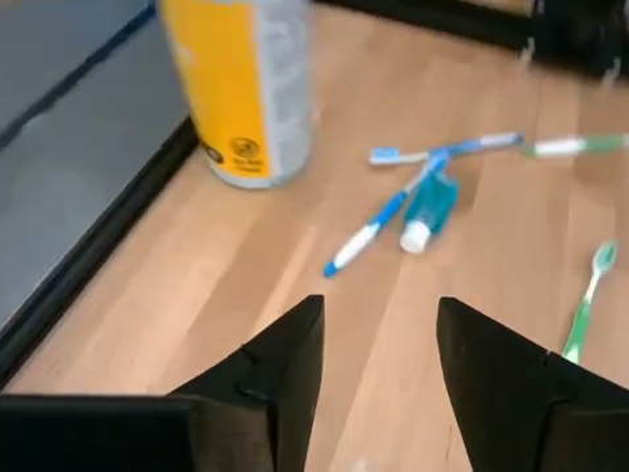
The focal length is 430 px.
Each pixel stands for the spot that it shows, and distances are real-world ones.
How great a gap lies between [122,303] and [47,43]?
2140 millimetres

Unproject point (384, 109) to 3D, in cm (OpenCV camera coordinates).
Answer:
(8.2, -14.7, 49.0)

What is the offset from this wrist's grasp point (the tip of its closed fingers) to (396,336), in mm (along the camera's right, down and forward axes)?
(50, 61, 232)

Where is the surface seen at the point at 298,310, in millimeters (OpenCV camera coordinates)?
(-3, 17, 96)

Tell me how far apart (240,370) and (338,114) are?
0.449m

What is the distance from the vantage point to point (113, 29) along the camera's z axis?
205.7 cm

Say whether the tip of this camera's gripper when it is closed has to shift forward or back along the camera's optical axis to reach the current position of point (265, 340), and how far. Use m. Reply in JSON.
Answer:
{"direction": "back", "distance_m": 0.030}

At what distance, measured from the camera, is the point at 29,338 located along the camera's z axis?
330 mm

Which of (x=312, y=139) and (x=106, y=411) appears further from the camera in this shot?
(x=312, y=139)

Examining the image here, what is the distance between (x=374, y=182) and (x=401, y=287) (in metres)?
0.119

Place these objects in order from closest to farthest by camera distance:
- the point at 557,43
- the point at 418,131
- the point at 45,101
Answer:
the point at 418,131, the point at 557,43, the point at 45,101

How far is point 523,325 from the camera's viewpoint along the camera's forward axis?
0.344 metres

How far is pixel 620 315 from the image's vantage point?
0.348 meters

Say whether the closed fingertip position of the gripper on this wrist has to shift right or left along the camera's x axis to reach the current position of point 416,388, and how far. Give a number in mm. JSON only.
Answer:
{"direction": "right", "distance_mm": 61}

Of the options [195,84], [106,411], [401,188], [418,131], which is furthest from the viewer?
[418,131]

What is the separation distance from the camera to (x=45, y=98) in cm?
177.0

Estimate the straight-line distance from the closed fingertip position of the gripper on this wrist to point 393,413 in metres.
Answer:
0.232

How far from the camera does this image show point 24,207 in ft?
4.827

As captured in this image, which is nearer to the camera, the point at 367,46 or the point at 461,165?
the point at 461,165

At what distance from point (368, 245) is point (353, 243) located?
0.018 meters

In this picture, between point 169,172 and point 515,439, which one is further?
point 169,172

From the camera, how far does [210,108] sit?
0.352 m

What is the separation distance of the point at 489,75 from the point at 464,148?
14.7 cm

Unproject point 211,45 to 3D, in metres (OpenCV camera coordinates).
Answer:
(-0.070, -0.132, 0.297)

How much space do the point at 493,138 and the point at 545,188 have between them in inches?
3.21

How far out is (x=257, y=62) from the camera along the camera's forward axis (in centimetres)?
30.7

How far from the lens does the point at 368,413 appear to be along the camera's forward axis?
308mm
